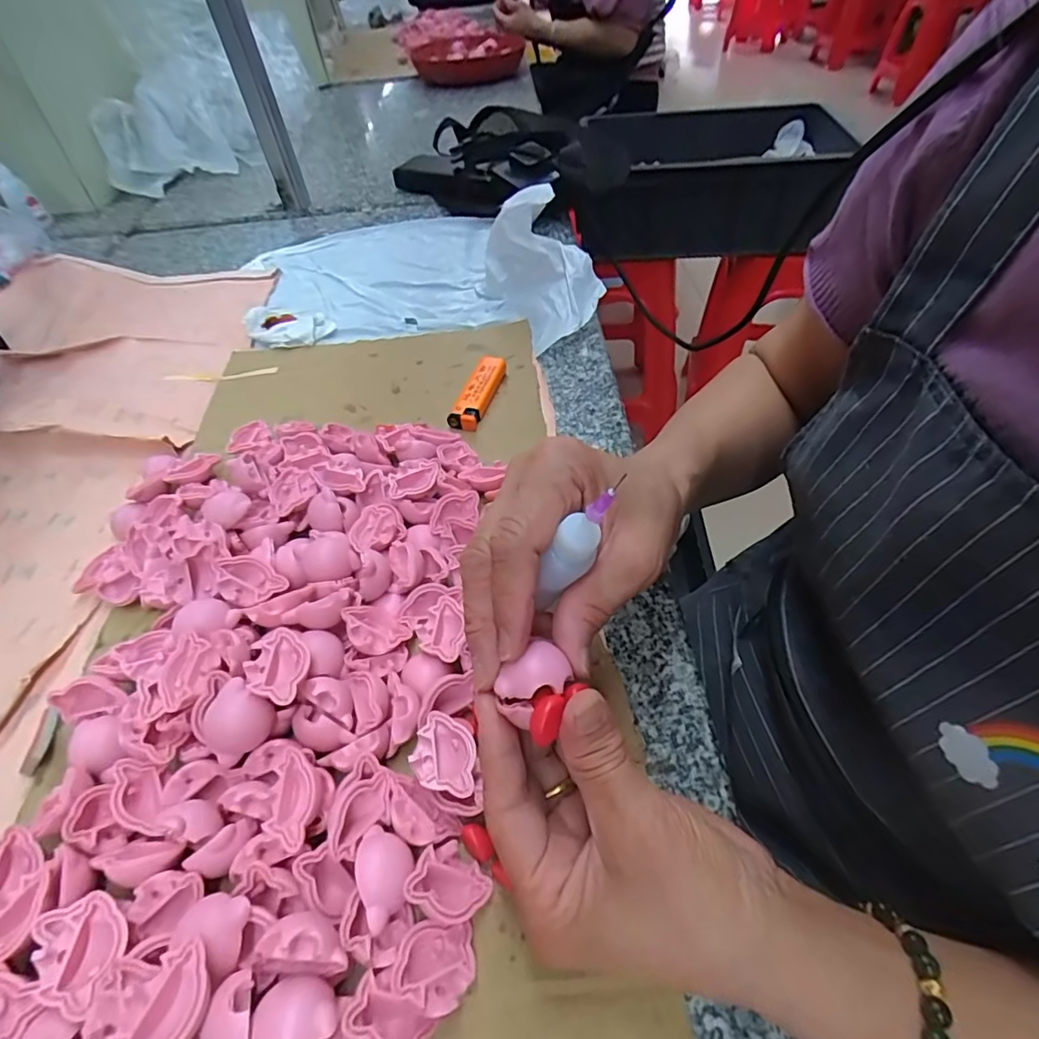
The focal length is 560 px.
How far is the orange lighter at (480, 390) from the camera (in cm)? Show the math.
Endpoints: (498, 357), (457, 430)
Real span ≈ 6.6 cm
Span in the image = √((498 − 457)² + (430 − 357)²) = 84 px
Depth = focal length × real span / span in the image = 560 × 6.6 / 84 = 44.0 cm
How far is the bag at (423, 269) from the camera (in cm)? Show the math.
Endpoints: (249, 335), (587, 252)
Real span ≈ 35.6 cm
Span in the image = √((587 − 249)² + (335 − 252)²) = 348 px
Depth = focal length × real span / span in the image = 560 × 35.6 / 348 = 57.3 cm
